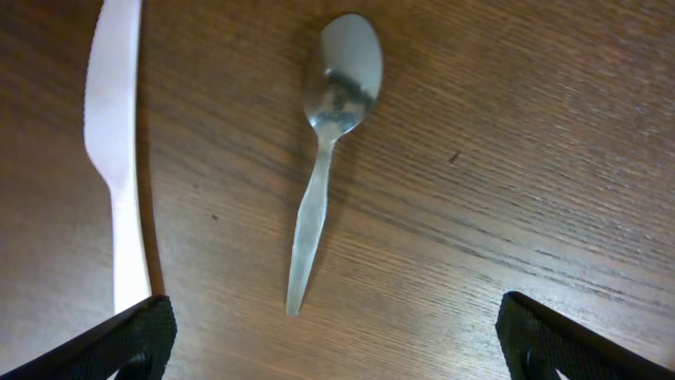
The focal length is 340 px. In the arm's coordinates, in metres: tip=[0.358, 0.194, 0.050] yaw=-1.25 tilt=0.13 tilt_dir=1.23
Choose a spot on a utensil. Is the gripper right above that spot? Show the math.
Utensil: at (113, 58)
Going straight down, the gripper lands at: (351, 219)
Offset right in the image ≈ -0.093 m
Offset up in the image ≈ 0.066 m
Image right, in the arm's axes = (cos(yaw), sin(yaw)) = (cos(-1.25), sin(-1.25)) = (0.315, -0.949)
Image up, in the arm's axes = (-sin(yaw), cos(yaw)) = (0.949, 0.315)
Move = offset right · image right + offset up · image up = -0.093 · (0.315, -0.949) + 0.066 · (0.949, 0.315) = (0.033, 0.109) m
New position = tip + move = (0.358, 0.194) + (0.033, 0.109) = (0.391, 0.303) m
Distance to move = √(0.033² + 0.109²) = 0.114 m
Lined up (within 0.02 m)? 0.114 ≥ 0.02, so no
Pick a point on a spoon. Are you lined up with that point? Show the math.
Spoon: at (343, 69)
Going straight down, the gripper lands at: (351, 219)
Offset right in the image ≈ -0.004 m
Offset up in the image ≈ 0.062 m
Image right, in the arm's axes = (cos(yaw), sin(yaw)) = (cos(-1.25), sin(-1.25)) = (0.315, -0.949)
Image up, in the arm's axes = (-sin(yaw), cos(yaw)) = (0.949, 0.315)
Move = offset right · image right + offset up · image up = -0.004 · (0.315, -0.949) + 0.062 · (0.949, 0.315) = (0.058, 0.023) m
New position = tip + move = (0.358, 0.194) + (0.058, 0.023) = (0.416, 0.217) m
Distance to move = √(0.058² + 0.023²) = 0.062 m
Lined up (within 0.02 m)? 0.062 ≥ 0.02, so no
